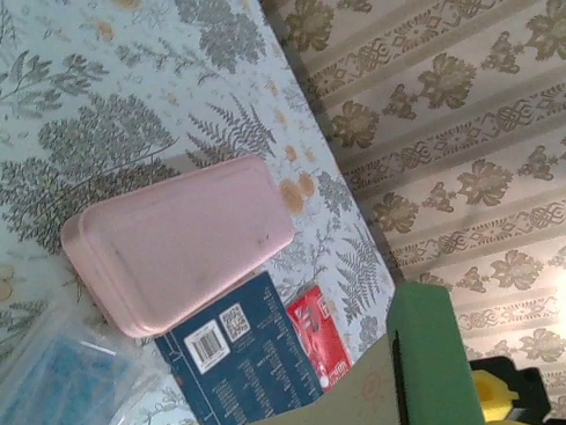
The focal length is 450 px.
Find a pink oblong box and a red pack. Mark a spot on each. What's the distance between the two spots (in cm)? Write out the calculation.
Pink oblong box: pixel (154, 251), depth ≈ 29.5 cm
Red pack: pixel (316, 329), depth ≈ 46.9 cm
Difference across the image ≈ 12.1 cm
Depth difference = 46.9 - 29.5 = 17.4 cm
Straight-line distance = sqrt(difference across the image^2 + depth difference^2) = sqrt(12.1^2 + 17.4^2) = 21.2 cm
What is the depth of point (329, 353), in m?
0.48
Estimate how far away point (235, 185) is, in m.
0.38
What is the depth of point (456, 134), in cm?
59.2
